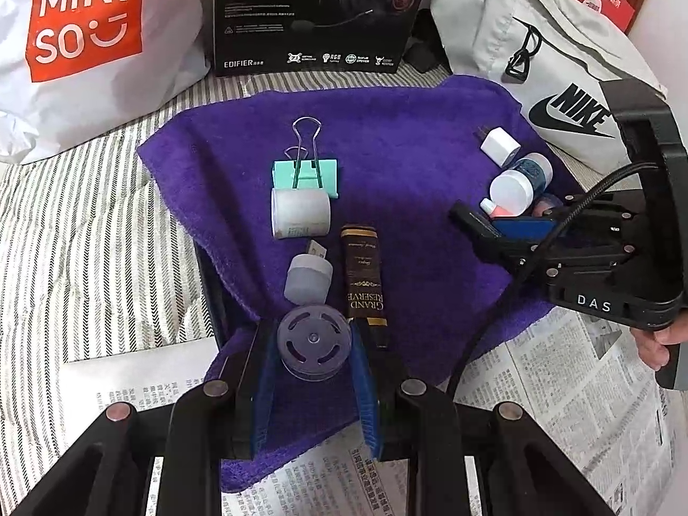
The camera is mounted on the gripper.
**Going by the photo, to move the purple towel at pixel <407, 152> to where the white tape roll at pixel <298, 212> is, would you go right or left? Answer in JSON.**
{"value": "left"}

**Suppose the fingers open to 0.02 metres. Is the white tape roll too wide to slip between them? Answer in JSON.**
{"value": true}

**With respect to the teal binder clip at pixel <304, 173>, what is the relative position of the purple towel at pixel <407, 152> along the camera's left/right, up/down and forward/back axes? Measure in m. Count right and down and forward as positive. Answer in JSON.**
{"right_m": 0.083, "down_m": -0.031, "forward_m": 0.051}

